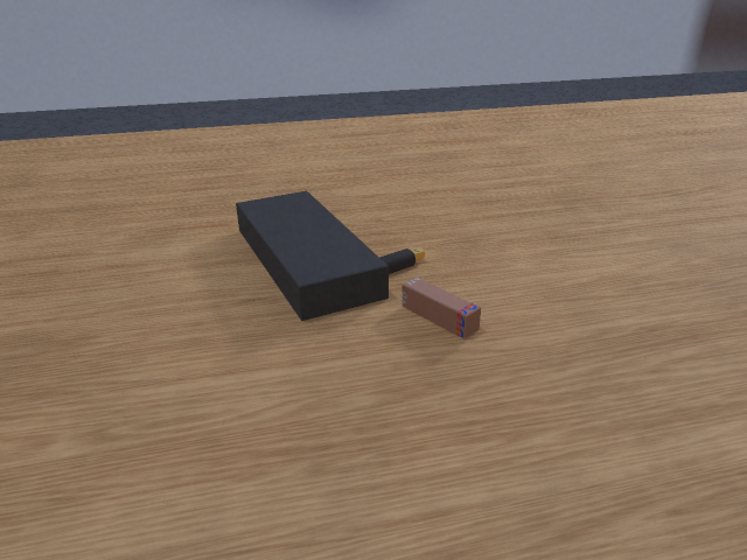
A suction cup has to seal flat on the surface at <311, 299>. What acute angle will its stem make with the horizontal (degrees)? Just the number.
0
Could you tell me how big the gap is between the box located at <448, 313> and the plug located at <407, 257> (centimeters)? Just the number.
4
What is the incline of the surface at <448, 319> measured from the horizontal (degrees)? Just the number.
90
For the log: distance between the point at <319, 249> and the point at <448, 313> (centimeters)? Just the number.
11
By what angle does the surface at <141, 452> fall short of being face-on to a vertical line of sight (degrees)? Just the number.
0
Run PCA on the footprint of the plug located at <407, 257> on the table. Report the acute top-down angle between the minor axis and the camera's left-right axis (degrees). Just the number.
56
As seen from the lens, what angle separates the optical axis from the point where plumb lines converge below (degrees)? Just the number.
61
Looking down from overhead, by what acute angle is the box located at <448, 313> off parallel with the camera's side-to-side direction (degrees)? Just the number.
47
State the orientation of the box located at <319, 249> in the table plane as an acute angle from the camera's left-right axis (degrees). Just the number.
64
